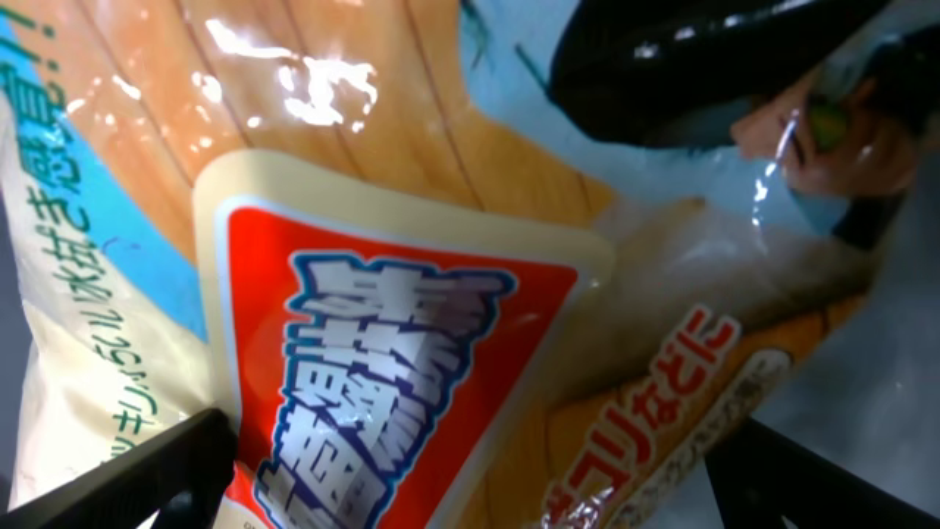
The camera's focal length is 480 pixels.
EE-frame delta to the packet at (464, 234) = left: 0 millimeters, up: 43 millimeters, back: 1 millimeter
